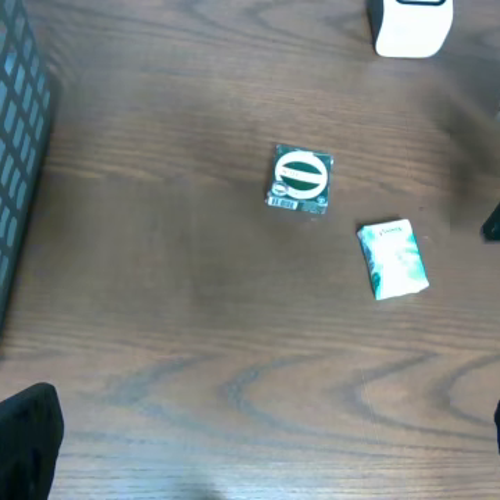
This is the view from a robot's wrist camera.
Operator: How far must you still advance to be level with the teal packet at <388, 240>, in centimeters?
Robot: 35.8 cm
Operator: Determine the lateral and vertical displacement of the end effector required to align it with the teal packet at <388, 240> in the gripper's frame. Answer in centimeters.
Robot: 11.7 cm right, 12.6 cm down
